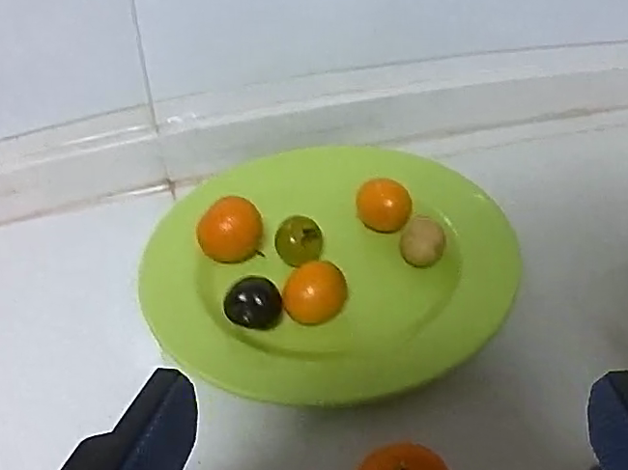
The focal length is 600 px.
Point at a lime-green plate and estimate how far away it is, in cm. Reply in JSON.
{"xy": [407, 324], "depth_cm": 30.6}
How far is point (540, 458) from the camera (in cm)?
24.7
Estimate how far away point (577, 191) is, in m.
0.415
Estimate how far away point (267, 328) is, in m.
0.303
